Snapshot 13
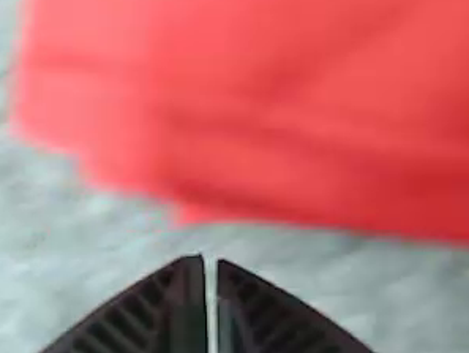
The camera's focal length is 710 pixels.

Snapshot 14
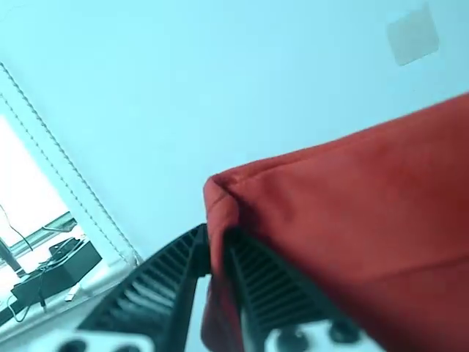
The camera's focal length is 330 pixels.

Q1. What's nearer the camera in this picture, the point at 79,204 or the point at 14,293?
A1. point at 79,204

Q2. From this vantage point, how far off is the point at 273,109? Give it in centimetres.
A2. 53.4

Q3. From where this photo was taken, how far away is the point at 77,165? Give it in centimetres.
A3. 60.3

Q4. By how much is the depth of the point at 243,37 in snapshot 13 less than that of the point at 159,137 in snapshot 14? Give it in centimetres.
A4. 43.0

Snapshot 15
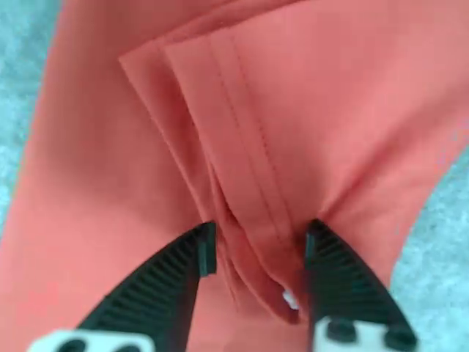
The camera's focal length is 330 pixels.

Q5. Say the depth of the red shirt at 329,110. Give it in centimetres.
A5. 10.1

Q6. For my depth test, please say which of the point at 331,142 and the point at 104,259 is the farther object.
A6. point at 104,259

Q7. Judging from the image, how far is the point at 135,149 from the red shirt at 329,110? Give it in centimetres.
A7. 6.5

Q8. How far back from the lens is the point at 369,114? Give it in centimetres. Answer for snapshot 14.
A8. 51.6

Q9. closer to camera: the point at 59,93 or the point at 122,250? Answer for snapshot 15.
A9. point at 59,93

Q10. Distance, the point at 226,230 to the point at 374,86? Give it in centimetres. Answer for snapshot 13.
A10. 4.2

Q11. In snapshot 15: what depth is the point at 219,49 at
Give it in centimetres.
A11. 9.6

